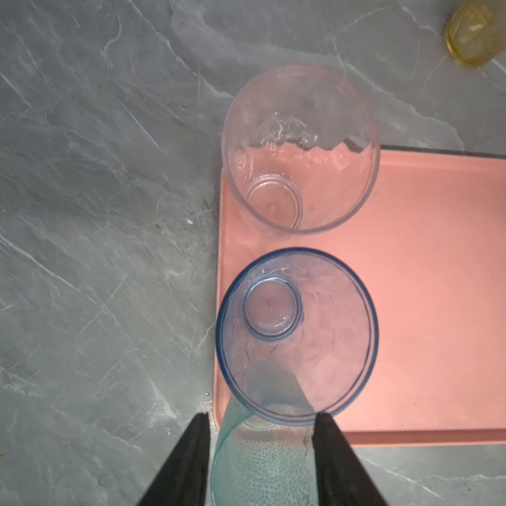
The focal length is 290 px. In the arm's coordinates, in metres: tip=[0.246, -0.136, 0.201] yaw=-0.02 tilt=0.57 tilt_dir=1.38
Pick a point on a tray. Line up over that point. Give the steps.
Tray: pixel (473, 293)
Spot straight below the gripper: (257, 383)
Gap right in the picture ≈ 0.236 m
Gap up in the picture ≈ 0.038 m
Picture right, in the arm's axes = (cos(yaw), sin(yaw)) = (cos(-0.02), sin(-0.02)) = (1.000, -0.020)
Picture up, in the arm's axes = (-sin(yaw), cos(yaw)) = (0.020, 1.000)
Move = gap right × picture right + gap up × picture up = 0.236 × (1.000, -0.020) + 0.038 × (0.020, 1.000) = (0.237, 0.033) m
Goal = tip + move = (0.246, -0.136) + (0.237, 0.033) = (0.483, -0.103) m
Distance to move = √(0.237² + 0.033²) = 0.239 m
Lined up already (within 0.02 m)? 0.239 ≥ 0.02, so no
